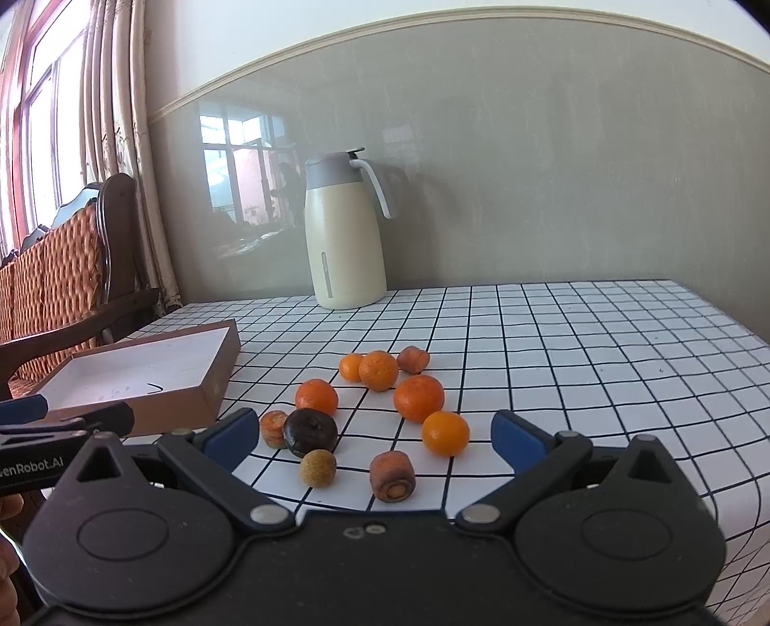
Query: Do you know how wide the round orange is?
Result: 3.6 centimetres.
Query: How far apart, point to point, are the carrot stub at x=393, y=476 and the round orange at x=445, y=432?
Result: 5.4 centimetres.
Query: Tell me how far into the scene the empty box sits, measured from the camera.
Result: 46.3 centimetres.
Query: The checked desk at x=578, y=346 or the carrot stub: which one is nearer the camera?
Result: The carrot stub.
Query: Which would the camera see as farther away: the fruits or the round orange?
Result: The fruits.
